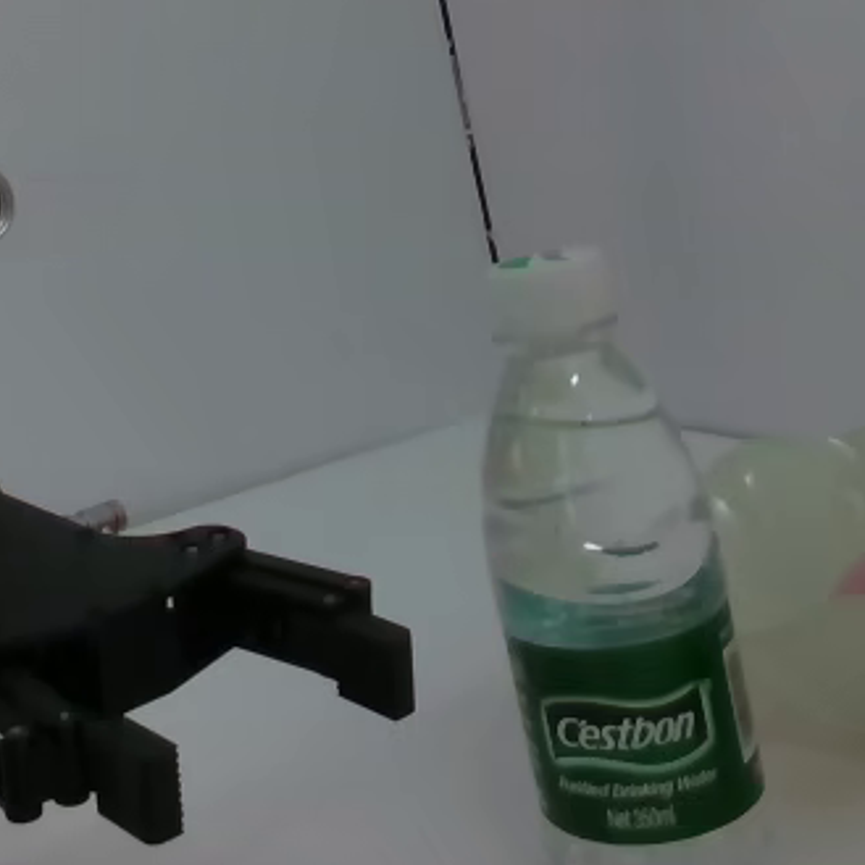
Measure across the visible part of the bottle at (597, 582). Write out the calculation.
Physical span ~ 5.9 cm
Endpoints: (497, 602), (719, 558)
Span in the image = sqrt((719 - 497)**2 + (602 - 558)**2) = 226 px
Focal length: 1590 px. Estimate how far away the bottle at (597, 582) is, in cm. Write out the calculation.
Depth = focal length * physical span / span in the image = 1590 * 5.9 / 226 = 41.5 cm
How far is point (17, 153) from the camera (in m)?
0.919
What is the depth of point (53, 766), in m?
0.337
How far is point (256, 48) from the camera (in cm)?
96.5
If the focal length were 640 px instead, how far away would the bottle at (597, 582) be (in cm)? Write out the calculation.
Depth = focal length * physical span / span in the image = 640 * 5.9 / 226 = 16.7 cm
